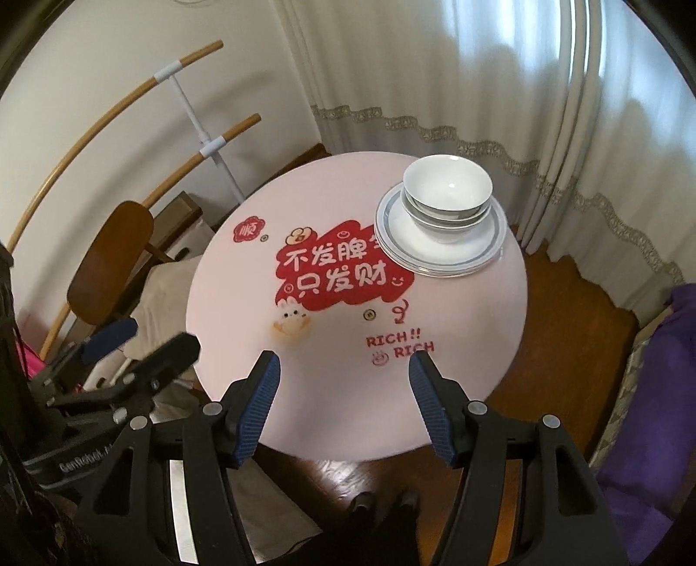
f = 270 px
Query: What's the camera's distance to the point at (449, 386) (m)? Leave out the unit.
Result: 0.090
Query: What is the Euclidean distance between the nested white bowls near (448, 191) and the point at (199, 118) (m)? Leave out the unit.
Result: 1.499
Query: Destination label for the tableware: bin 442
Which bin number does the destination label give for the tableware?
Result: Bin 442
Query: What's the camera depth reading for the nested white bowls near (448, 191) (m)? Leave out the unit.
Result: 0.315
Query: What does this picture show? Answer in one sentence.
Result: A gripper reaches over a round pink table printed with red and white Chinese lettering, with a stack of white tableware near its far edge and pale curtains behind.
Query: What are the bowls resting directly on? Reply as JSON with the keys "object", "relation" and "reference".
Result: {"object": "bowls", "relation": "on", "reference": "plates"}
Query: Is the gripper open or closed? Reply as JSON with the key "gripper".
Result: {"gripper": "open"}
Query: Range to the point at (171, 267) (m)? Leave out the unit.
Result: 0.863
